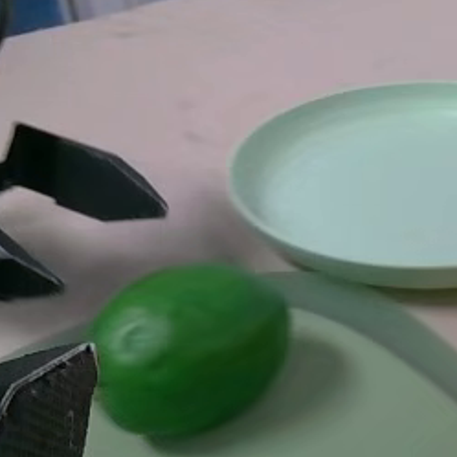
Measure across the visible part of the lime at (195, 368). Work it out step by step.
Physical size ≈ 5.5 cm
Opposite edges: (183, 267), (204, 431)
Apparent size = √((204 − 183)² + (431 − 267)²) = 165 px
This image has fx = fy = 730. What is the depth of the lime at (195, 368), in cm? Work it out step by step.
Distance = focal length × physical size / apparent size = 730 × 5.5 / 165 = 24.3 cm
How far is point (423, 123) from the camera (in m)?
0.431
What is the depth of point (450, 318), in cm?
28.9
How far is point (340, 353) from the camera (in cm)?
28.0
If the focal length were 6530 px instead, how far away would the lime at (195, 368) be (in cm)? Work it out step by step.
Distance = focal length × physical size / apparent size = 6530 × 5.5 / 165 = 217.7 cm
